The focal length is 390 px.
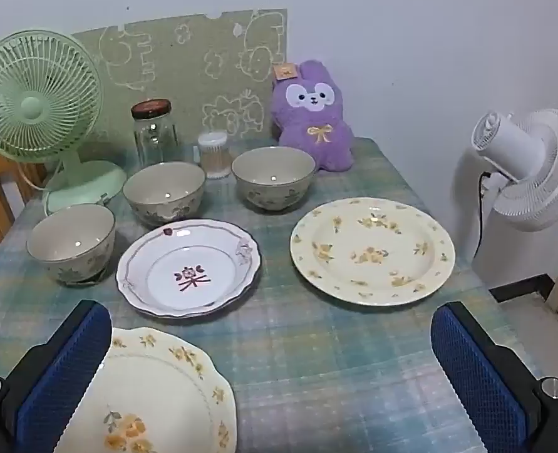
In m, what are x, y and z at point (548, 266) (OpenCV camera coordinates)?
(1.059, 0.181, 1.245)

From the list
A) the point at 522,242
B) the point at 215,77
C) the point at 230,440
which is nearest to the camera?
the point at 230,440

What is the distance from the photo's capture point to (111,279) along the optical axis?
468 millimetres

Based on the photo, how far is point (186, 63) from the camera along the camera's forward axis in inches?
26.70

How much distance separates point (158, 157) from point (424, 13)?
60.4cm

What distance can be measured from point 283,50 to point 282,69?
4.4 cm

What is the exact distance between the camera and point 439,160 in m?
0.880

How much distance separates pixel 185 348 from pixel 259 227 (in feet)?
0.811

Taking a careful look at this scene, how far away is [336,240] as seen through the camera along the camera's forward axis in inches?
19.96

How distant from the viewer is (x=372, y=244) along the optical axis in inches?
19.82

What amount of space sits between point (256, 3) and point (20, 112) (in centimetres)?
45.6

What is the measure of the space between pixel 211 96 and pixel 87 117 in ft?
0.908

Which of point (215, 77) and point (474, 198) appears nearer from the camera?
point (215, 77)

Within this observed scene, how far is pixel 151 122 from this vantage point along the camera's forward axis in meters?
0.605

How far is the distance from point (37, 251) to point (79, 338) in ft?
1.355

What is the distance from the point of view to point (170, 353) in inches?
13.69

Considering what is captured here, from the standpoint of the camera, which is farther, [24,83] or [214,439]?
[24,83]

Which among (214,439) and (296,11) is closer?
(214,439)

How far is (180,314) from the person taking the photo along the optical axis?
0.380m

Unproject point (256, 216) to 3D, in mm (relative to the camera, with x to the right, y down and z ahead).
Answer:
(-34, -15, 579)

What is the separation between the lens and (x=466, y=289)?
43.0 cm

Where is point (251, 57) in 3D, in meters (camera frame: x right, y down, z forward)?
(-0.052, -0.323, 0.691)

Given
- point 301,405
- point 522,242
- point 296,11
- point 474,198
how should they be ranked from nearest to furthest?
point 301,405 < point 296,11 < point 474,198 < point 522,242
